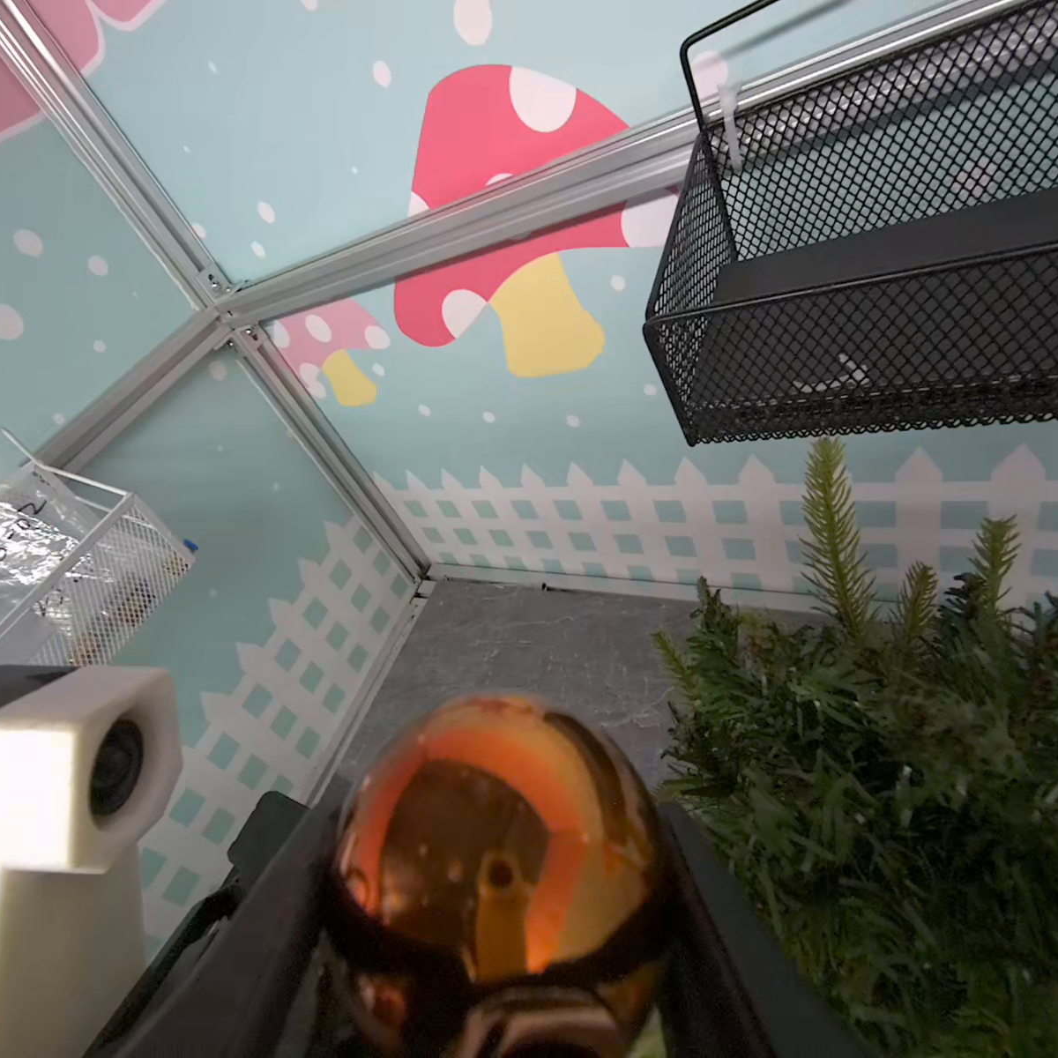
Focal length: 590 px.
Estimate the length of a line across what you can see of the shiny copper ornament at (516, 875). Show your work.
Actual size ≈ 4.2 cm
Edge pixels: (332, 873), (665, 877)
Size in pixels = √((665 − 332)² + (877 − 873)²) = 333 px
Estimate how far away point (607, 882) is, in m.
0.070
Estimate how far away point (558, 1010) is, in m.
0.065
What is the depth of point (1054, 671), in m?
0.160
